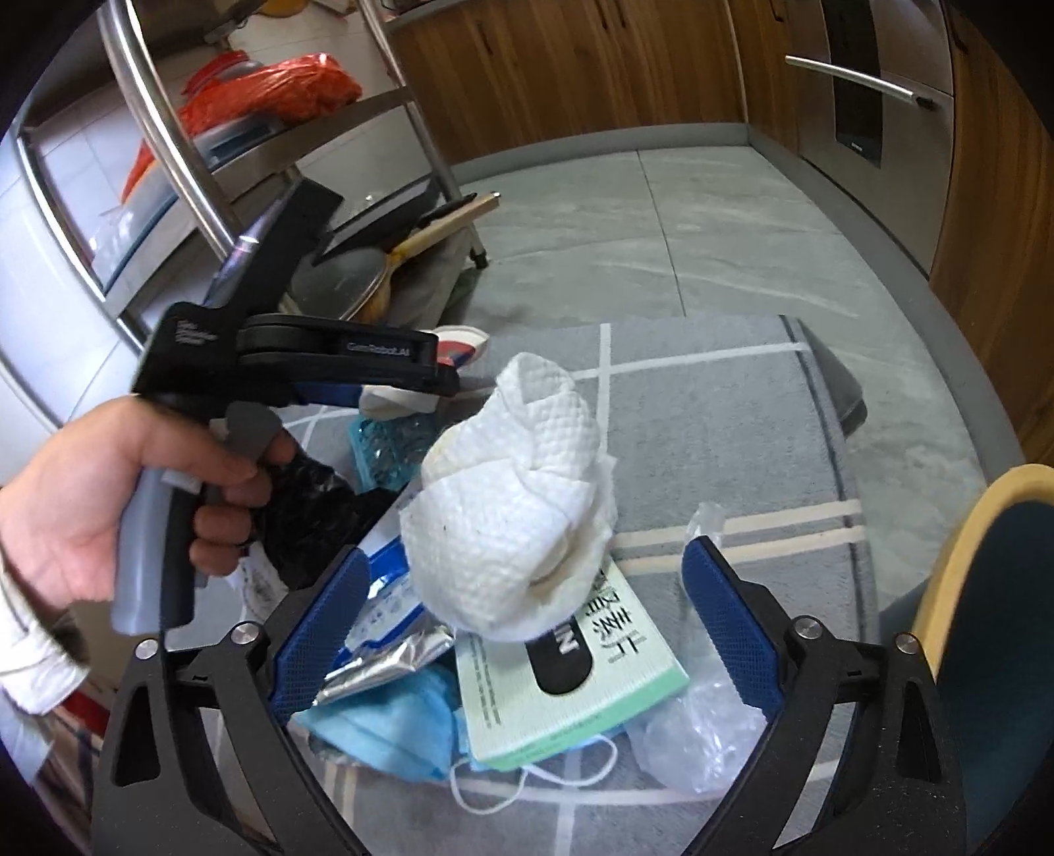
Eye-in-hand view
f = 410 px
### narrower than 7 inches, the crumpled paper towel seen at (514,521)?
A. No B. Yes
B

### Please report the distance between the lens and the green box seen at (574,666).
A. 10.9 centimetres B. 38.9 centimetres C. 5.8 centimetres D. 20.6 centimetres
A

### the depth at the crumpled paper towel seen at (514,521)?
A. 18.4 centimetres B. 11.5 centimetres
B

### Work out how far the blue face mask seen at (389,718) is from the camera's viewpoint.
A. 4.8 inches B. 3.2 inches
A

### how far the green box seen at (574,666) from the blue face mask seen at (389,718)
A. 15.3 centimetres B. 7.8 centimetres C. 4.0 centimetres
B

